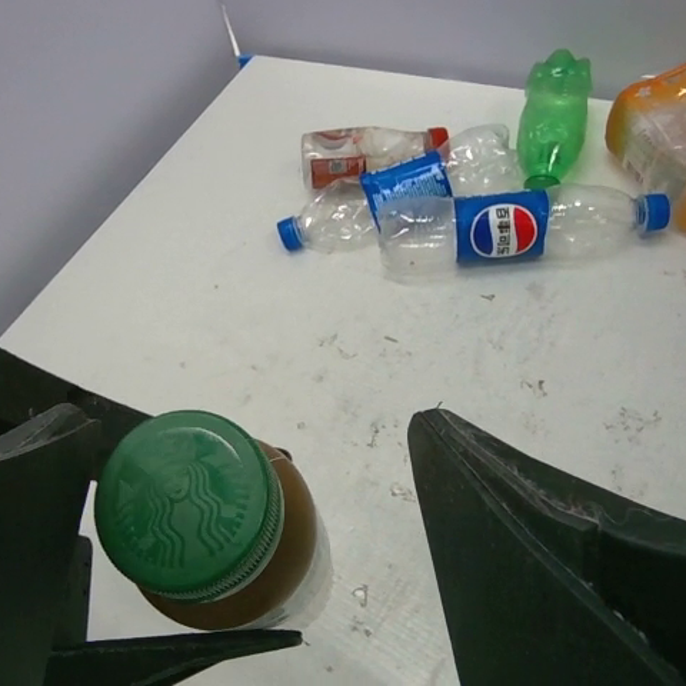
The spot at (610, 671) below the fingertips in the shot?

Yes.

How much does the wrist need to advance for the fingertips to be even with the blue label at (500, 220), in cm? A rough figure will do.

Approx. 33 centimetres.

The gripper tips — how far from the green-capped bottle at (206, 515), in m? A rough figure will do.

Approx. 0.03 metres.

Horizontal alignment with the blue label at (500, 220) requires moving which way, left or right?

Right.

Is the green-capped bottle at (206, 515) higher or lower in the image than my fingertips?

Lower.

